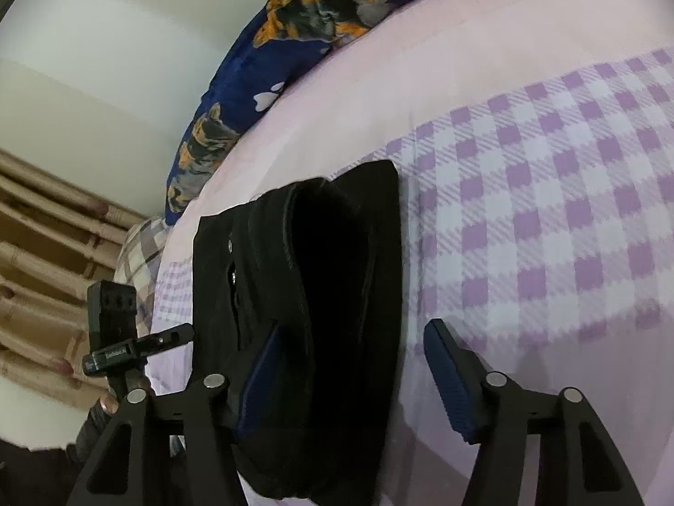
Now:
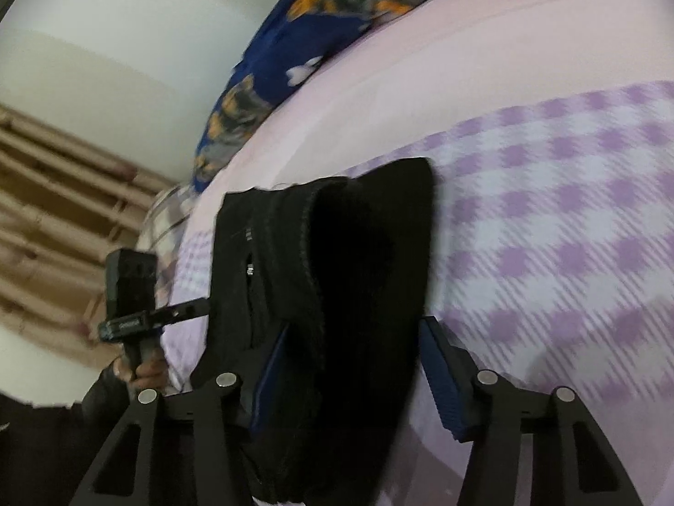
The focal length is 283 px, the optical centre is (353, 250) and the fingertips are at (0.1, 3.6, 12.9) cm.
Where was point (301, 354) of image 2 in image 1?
[295, 355]
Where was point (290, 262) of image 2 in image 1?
[275, 259]
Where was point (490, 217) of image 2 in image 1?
[450, 204]
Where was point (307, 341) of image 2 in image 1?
[301, 341]
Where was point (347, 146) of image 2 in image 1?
[316, 159]
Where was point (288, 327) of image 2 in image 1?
[278, 326]
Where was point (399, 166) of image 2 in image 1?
[366, 169]
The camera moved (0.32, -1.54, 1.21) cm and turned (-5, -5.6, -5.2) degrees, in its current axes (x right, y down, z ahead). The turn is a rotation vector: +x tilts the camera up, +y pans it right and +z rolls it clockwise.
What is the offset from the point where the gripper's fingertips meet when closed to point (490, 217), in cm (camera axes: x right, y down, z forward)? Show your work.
Match in image 1: (450, 204)
Lens distortion: small
Corrected for the turn = (450, 204) rotated by (5, 5.6, 5.2) degrees = (489, 187)
Parallax in y = 187 − 217 = -30 px
Pixels from centre = 187 − 250 = -63 px
Depth = (focal length × move down − pixels from centre × move ahead) ÷ parallax = (283 × (-1.54) − (-63) × 1.21) ÷ (-30) = (-435.82 − (-76.23)) ÷ (-30) = -359.59 ÷ (-30) = 12.0 cm
Right of the camera ≈ 6.4 cm
Down from the camera ≈ -1.6 cm
From the fingertips = (right, down, depth) − fingertips = (6.4, -1.6, 12.0) − (0.1, 3.6, 12.9) = (6.3, -5.2, -0.9) cm
Between the fingers? no
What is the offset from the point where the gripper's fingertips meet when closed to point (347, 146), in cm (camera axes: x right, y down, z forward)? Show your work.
Match in image 1: (316, 159)
Lens distortion: too large to triangulate
Depth by eye ≈ 23.5 cm
Right of the camera ≈ -0.5 cm
Down from the camera ≈ -9.1 cm
From the fingertips = (right, down, depth) − fingertips = (-0.5, -9.1, 23.5) − (0.1, 3.6, 12.9) = (-0.6, -12.7, 10.6) cm
Between the fingers? no
